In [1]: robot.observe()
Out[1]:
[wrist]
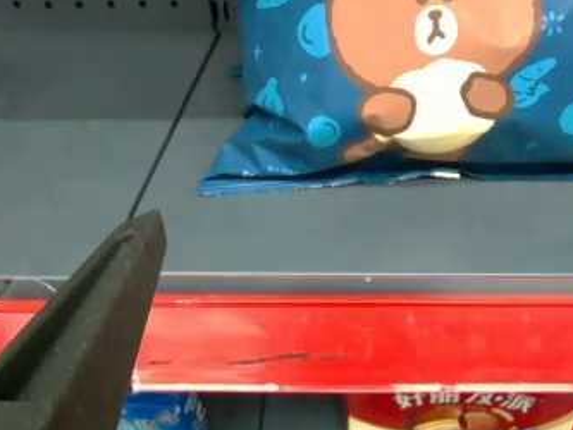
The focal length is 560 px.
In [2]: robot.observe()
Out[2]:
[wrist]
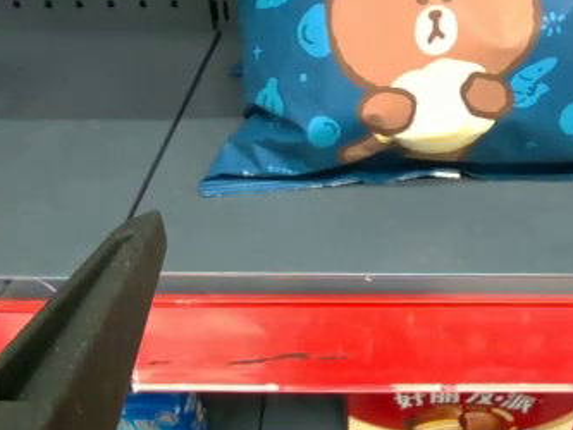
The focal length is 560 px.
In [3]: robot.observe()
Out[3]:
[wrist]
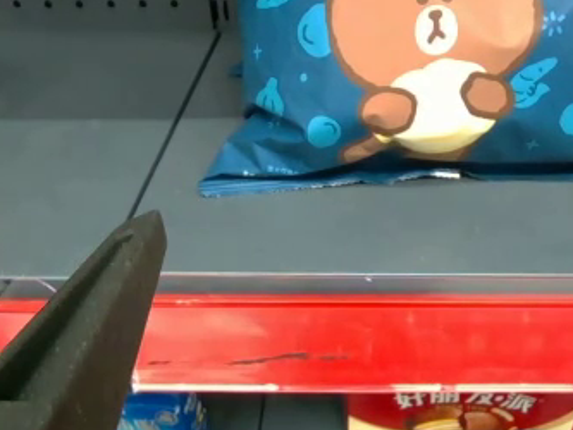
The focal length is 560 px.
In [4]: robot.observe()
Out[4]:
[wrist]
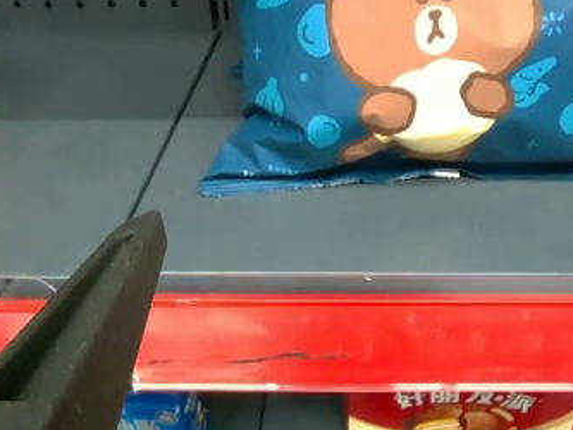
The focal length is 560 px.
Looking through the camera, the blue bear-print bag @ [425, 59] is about 26 centimeters away.
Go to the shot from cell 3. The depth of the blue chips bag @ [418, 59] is 26 centimeters.
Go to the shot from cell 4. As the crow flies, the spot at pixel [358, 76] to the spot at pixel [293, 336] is 12 centimeters.
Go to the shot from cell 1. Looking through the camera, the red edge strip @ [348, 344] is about 23 centimeters away.
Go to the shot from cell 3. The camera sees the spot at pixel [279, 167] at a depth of 29 centimeters.
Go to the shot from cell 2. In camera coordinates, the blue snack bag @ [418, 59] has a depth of 26 centimeters.
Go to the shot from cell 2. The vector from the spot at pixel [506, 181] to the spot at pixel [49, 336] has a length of 24 centimeters.
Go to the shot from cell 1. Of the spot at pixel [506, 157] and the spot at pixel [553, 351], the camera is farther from the spot at pixel [506, 157].
